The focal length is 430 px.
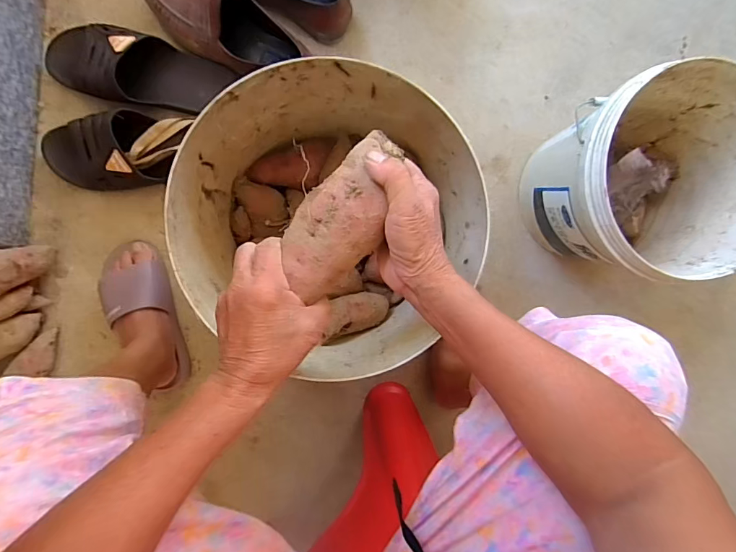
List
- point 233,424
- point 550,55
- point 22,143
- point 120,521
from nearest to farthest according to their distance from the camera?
point 120,521, point 233,424, point 22,143, point 550,55

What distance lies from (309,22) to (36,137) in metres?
0.447

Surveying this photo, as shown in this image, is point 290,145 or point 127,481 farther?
point 290,145

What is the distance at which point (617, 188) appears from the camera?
1.670 feet

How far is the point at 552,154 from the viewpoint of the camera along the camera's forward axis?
0.643m

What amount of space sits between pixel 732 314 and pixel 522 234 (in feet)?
1.363

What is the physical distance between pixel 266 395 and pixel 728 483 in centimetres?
99.3

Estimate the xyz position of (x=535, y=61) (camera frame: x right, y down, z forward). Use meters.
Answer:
(0.289, -0.367, 0.715)

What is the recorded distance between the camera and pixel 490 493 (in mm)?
352

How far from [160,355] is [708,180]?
836mm

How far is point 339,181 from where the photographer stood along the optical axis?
1.070 feet

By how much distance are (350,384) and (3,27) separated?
2.316ft

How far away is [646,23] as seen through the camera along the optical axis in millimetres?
707

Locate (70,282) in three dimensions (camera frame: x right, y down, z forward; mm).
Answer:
(-470, 10, 702)

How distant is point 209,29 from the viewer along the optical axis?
61.4cm

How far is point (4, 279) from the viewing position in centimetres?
61.1

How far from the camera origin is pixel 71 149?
640 millimetres

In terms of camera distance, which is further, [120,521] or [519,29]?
[519,29]

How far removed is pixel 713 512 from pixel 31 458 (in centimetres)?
43.7

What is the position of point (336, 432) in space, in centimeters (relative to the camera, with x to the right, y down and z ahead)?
(-5.3, 27.9, 76.1)

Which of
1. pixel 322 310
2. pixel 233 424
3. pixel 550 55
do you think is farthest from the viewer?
pixel 550 55

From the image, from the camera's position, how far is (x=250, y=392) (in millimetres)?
309

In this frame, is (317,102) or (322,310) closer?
(322,310)
